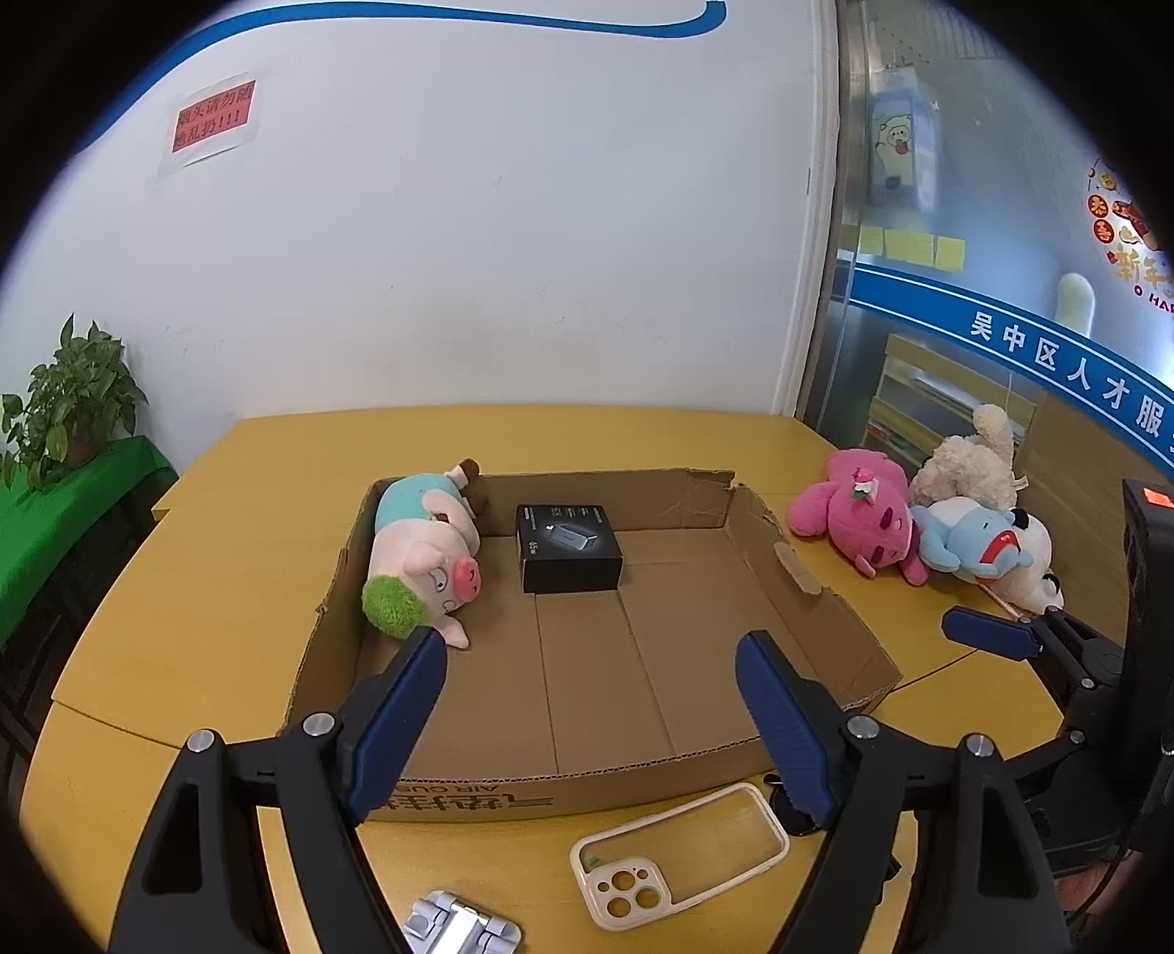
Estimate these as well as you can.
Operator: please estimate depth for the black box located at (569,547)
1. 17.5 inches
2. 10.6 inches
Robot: 1. 17.5 inches
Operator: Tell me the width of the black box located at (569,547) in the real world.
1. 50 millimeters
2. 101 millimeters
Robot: 2. 101 millimeters
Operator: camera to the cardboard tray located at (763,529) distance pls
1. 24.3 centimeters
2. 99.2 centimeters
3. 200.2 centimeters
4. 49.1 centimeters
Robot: 4. 49.1 centimeters
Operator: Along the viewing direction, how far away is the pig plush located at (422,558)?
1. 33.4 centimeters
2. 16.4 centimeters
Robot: 1. 33.4 centimeters
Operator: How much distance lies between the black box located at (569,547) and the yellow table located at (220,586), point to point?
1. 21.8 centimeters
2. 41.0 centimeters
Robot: 2. 41.0 centimeters
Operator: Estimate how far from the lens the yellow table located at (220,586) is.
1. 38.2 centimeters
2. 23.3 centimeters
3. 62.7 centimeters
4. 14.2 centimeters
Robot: 1. 38.2 centimeters
